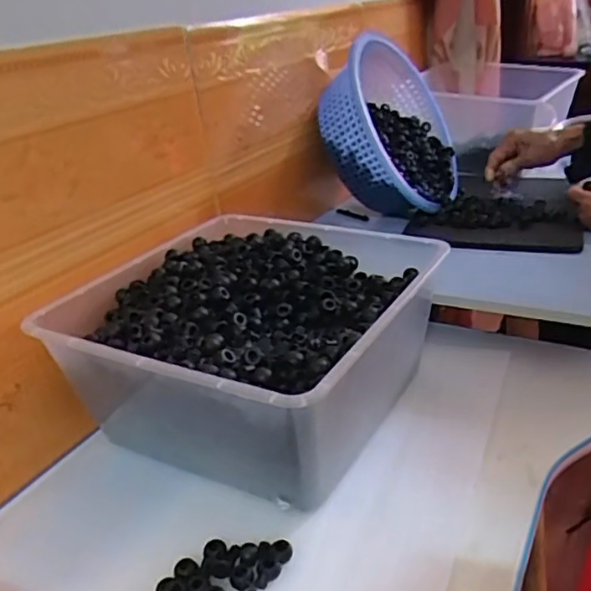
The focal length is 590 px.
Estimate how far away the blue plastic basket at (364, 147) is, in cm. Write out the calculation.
Edge pixels: (354, 39), (434, 213)
True span ≈ 30.3 cm
Span in pixels = √((434 - 354)² + (213 - 39)²) = 192 px
Distance from the camera = focal length × true span / span in pixels = 590 × 30.3 / 192 = 93.1 cm
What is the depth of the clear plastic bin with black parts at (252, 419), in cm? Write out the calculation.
Edge pixels: (21, 324), (428, 324)
True span ≈ 41.2 cm
Span in pixels = 428 - 21 = 407 px
Distance from the camera = focal length × true span / span in pixels = 590 × 41.2 / 407 = 59.7 cm
